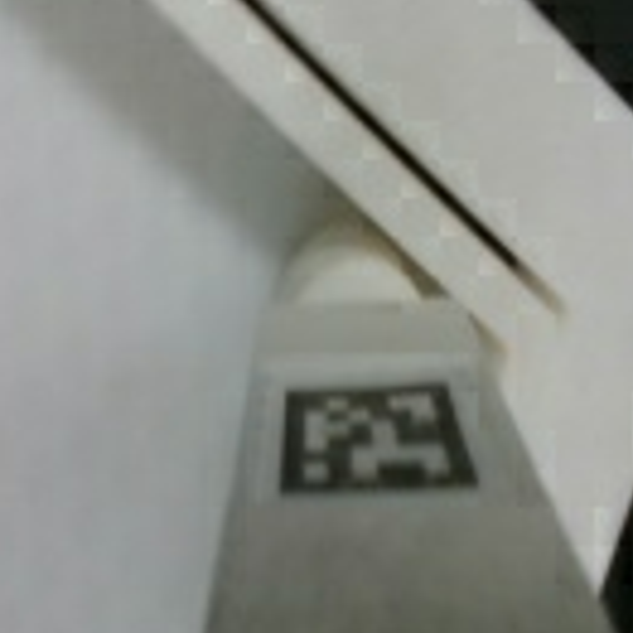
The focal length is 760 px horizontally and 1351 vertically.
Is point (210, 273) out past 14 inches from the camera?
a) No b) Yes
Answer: a)
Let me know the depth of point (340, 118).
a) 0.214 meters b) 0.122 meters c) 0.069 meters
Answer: b)
